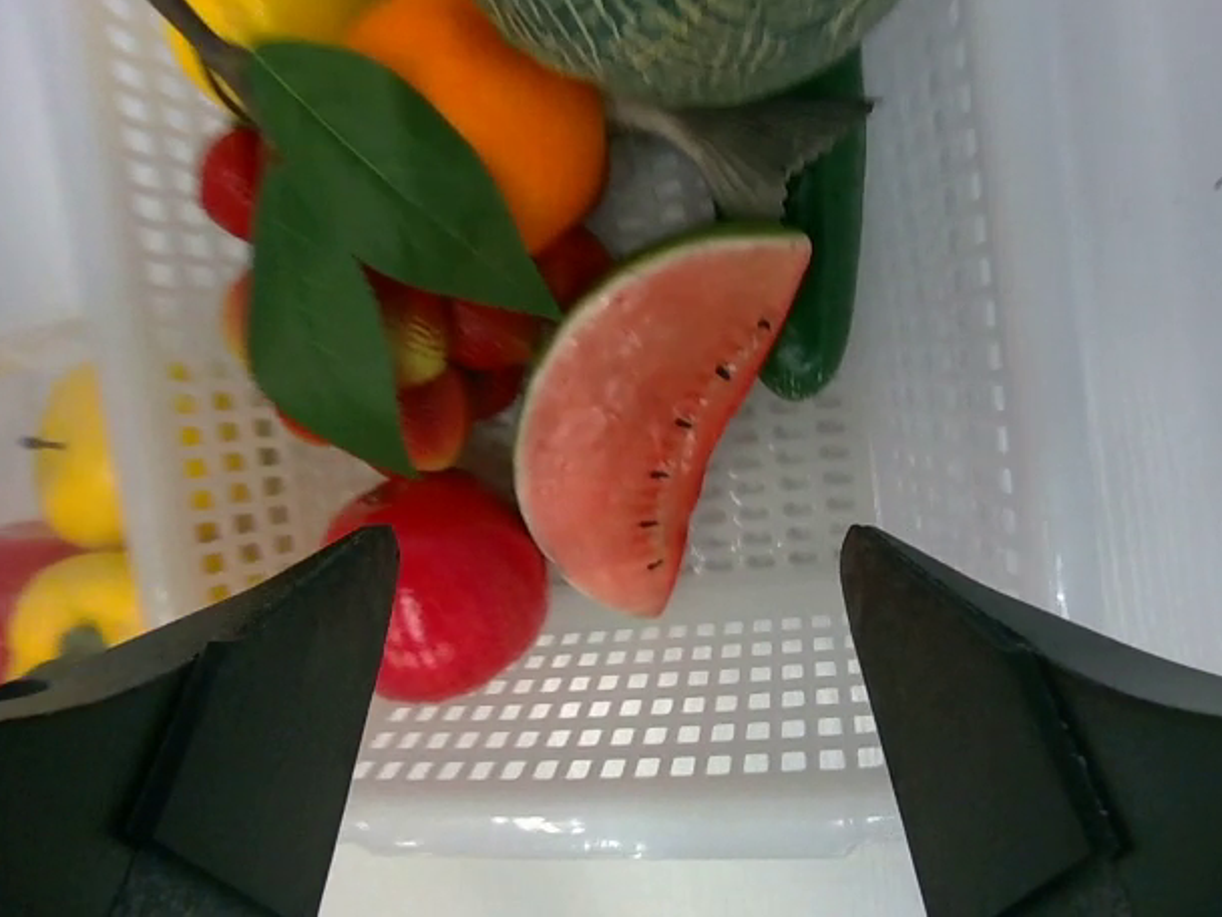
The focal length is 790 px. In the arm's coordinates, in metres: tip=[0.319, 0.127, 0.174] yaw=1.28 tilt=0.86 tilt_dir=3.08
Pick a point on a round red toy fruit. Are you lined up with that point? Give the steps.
Round red toy fruit: at (471, 596)
Going straight down, the gripper lands at: (724, 478)
Error right in the picture ≈ -0.070 m
Error up in the picture ≈ -0.032 m
Picture right, in the arm's axes = (cos(yaw), sin(yaw)) = (cos(1.28), sin(1.28)) = (0.287, 0.958)
Picture up, in the arm's axes = (-sin(yaw), cos(yaw)) = (-0.958, 0.287)
Move = error right · picture right + error up · picture up = -0.070 · (0.287, 0.958) + (-0.032) · (-0.958, 0.287) = (0.011, -0.076) m
Target = tip + move = (0.319, 0.127) + (0.011, -0.076) = (0.330, 0.051) m
Length of the move = √(0.011² + (-0.076)²) = 0.077 m
Lined up (within 0.02 m)? 0.077 ≥ 0.02, so no
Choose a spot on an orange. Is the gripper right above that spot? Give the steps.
Orange: at (529, 121)
Going straight down, the gripper lands at: (724, 478)
Error right in the picture ≈ -0.033 m
Error up in the picture ≈ 0.098 m
Picture right, in the arm's axes = (cos(yaw), sin(yaw)) = (cos(1.28), sin(1.28)) = (0.287, 0.958)
Picture up, in the arm's axes = (-sin(yaw), cos(yaw)) = (-0.958, 0.287)
Move = error right · picture right + error up · picture up = -0.033 · (0.287, 0.958) + 0.098 · (-0.958, 0.287) = (-0.103, -0.003) m
Target = tip + move = (0.319, 0.127) + (-0.103, -0.003) = (0.216, 0.124) m
Length of the move = √((-0.103)² + (-0.003)²) = 0.103 m
Lined up (within 0.02 m)? 0.103 ≥ 0.02, so no
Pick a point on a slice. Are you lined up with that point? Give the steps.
Slice: at (638, 389)
Going straight down, the gripper lands at: (724, 478)
Error right in the picture ≈ -0.018 m
Error up in the picture ≈ 0.032 m
Picture right, in the arm's axes = (cos(yaw), sin(yaw)) = (cos(1.28), sin(1.28)) = (0.287, 0.958)
Picture up, in the arm's axes = (-sin(yaw), cos(yaw)) = (-0.958, 0.287)
Move = error right · picture right + error up · picture up = -0.018 · (0.287, 0.958) + 0.032 · (-0.958, 0.287) = (-0.036, -0.008) m
Target = tip + move = (0.319, 0.127) + (-0.036, -0.008) = (0.283, 0.119) m
Length of the move = √((-0.036)² + (-0.008)²) = 0.037 m
Lined up (within 0.02 m)? 0.037 ≥ 0.02, so no
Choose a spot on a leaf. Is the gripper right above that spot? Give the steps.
Leaf: at (409, 198)
Going straight down, the gripper lands at: (724, 478)
Error right in the picture ≈ -0.060 m
Error up in the picture ≈ 0.078 m
Picture right, in the arm's axes = (cos(yaw), sin(yaw)) = (cos(1.28), sin(1.28)) = (0.287, 0.958)
Picture up, in the arm's axes = (-sin(yaw), cos(yaw)) = (-0.958, 0.287)
Move = error right · picture right + error up · picture up = -0.060 · (0.287, 0.958) + 0.078 · (-0.958, 0.287) = (-0.092, -0.035) m
Target = tip + move = (0.319, 0.127) + (-0.092, -0.035) = (0.227, 0.092) m
Length of the move = √((-0.092)² + (-0.035)²) = 0.098 m
Lined up (within 0.02 m)? 0.098 ≥ 0.02, so no
